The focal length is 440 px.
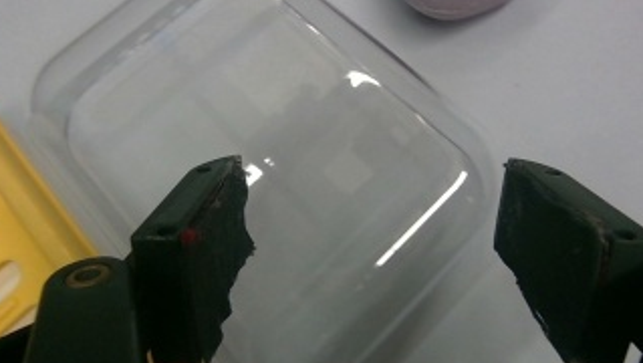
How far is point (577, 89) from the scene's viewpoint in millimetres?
143

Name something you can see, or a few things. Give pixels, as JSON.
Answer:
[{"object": "clear lid", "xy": [269, 184]}]

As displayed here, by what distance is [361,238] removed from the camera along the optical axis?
0.135m

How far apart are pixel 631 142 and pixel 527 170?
0.241 ft

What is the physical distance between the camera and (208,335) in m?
0.076

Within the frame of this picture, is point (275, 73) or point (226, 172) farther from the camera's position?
point (275, 73)

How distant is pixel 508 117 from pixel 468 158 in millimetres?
20

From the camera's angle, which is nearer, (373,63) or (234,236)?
(234,236)

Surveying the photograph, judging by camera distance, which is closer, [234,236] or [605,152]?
[234,236]

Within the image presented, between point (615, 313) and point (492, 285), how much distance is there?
0.059 m

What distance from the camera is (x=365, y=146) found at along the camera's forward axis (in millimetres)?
144

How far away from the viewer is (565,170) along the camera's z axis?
0.135m

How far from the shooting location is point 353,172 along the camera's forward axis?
0.142 metres

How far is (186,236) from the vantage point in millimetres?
71

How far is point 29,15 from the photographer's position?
17.0 centimetres

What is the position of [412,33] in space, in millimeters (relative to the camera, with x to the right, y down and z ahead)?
(32, -53, 154)

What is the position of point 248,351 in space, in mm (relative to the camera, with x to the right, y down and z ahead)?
(-21, 50, 129)
